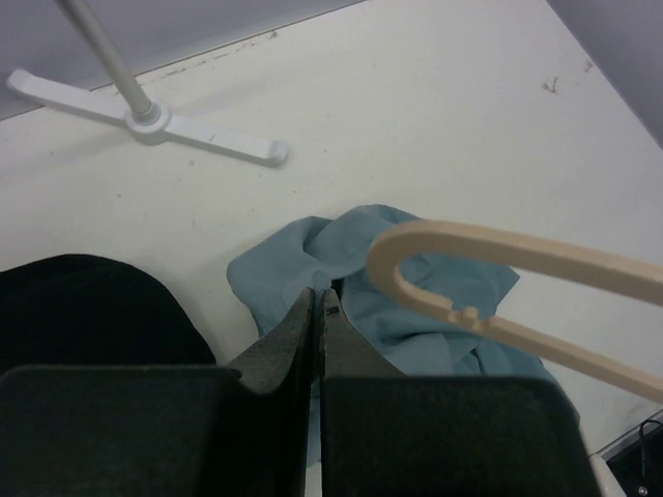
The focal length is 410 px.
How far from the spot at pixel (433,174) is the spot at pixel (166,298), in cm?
37.5 cm
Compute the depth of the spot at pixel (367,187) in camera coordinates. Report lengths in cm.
54.2 cm
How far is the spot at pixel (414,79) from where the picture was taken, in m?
0.600 m
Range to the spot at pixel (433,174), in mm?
556 mm
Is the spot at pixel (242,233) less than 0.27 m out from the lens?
no
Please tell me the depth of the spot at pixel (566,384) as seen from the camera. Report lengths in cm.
48.5 cm
